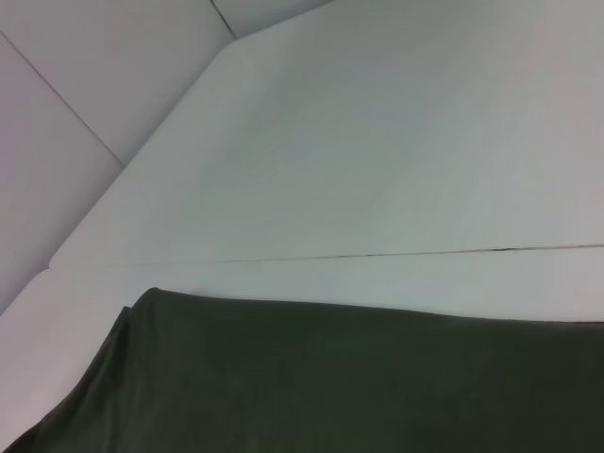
Camera-to-spot at <275, 301> range? Report lengths in centimetres. Format: JSON
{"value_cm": 50.6}
Looking at this photo, what's the depth of the spot at <474, 259>? Report lengths in centimetres. Format: JSON
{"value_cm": 42.0}
Give me the range from the camera to the spot at <259, 50>. Report lengths in centimetres. Format: JSON
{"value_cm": 105.9}
